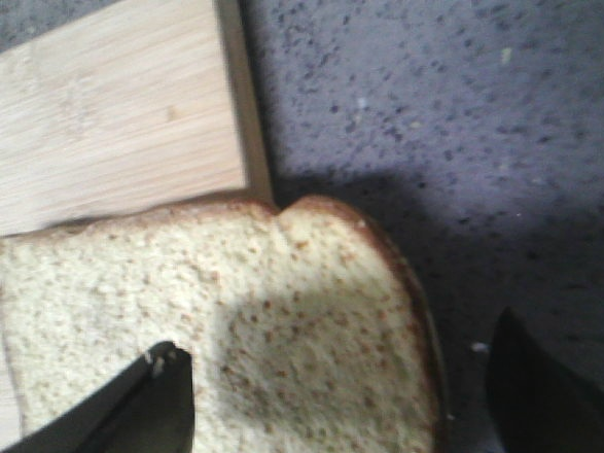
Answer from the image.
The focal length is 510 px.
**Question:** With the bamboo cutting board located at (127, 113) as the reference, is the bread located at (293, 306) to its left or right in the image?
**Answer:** Right

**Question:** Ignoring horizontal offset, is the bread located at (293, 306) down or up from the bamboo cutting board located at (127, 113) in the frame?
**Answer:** Down

